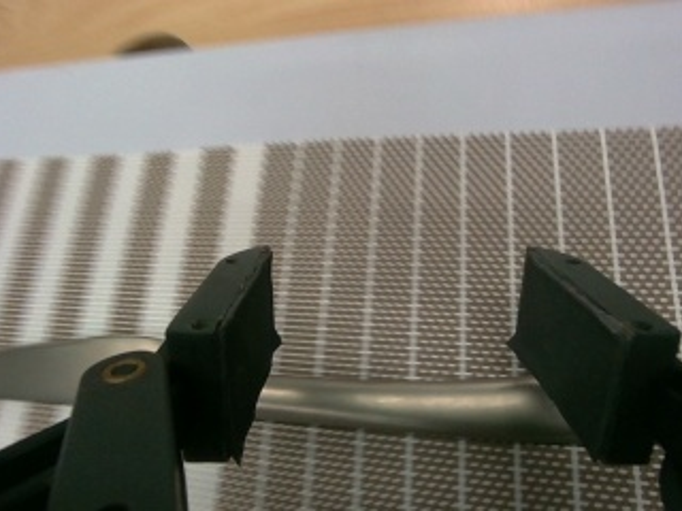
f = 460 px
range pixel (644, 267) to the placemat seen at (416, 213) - 6.3 cm
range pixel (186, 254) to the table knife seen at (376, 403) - 7.8 cm
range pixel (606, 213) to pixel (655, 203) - 1.3 cm
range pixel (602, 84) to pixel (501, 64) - 3.1 cm
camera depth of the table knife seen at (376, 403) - 12.1 cm
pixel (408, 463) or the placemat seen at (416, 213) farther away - the placemat seen at (416, 213)
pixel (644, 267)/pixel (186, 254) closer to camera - pixel (644, 267)
